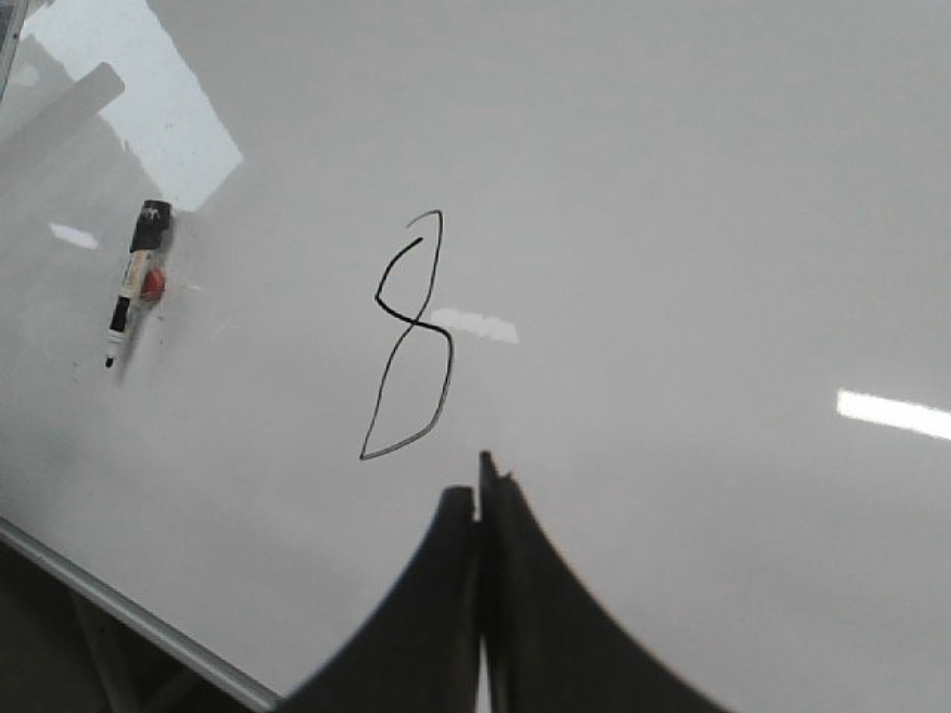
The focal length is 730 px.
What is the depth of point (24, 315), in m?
0.68
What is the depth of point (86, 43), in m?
0.71
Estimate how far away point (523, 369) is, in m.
0.43
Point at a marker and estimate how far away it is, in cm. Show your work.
Pixel: (153, 222)
Opposite edges: (106, 365), (160, 202)
Size in pixels = sqrt((160 - 106)^2 + (365 - 202)^2) = 172 px
Actual size: about 14.0 cm
Distance from the camera = focal length * actual size / size in pixels = 730 * 14.0 / 172 = 59.4 cm
